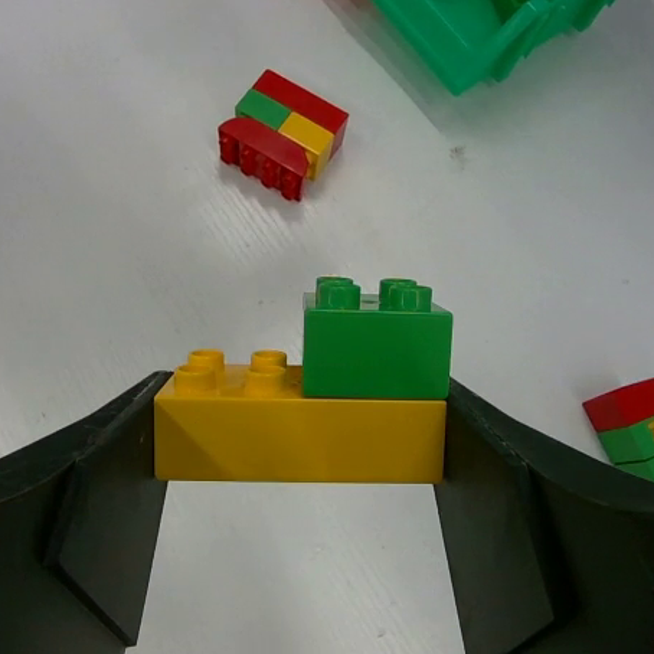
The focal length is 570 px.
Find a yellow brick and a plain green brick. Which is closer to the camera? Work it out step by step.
Yellow brick: at (228, 422), depth ≈ 12.3 cm
Plain green brick: at (647, 438), depth ≈ 31.0 cm
Compare the depths: 12.3 < 31.0
Answer: yellow brick
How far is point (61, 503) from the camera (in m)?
0.08
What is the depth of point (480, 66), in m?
0.37
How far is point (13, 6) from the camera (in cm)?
40.9
